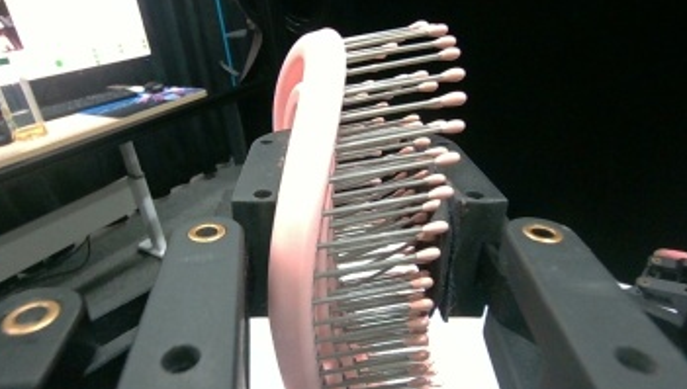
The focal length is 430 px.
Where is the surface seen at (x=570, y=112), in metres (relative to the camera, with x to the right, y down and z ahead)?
(0.577, -0.210, 1.101)

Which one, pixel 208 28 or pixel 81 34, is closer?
pixel 81 34

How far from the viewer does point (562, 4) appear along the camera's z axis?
1029 millimetres

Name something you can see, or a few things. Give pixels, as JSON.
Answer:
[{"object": "hairbrush", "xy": [339, 233]}]

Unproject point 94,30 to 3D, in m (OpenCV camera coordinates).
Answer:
(-0.897, -0.593, 1.466)

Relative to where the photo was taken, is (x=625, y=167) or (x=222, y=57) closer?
(x=625, y=167)

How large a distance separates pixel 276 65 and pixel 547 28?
820 mm

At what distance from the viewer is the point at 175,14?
88.55 inches

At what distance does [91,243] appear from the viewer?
6.431 feet

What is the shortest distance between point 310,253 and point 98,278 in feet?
6.355

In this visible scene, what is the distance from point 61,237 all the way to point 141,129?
2.420 ft

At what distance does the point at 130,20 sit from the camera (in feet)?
5.140

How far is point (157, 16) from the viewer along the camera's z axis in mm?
2163

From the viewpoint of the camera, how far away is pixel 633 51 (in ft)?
3.249

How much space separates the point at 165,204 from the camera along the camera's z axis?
226.8 centimetres

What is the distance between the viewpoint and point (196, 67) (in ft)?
7.908

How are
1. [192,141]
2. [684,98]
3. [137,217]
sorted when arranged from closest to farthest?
[684,98], [137,217], [192,141]

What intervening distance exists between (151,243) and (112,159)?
1.465 ft
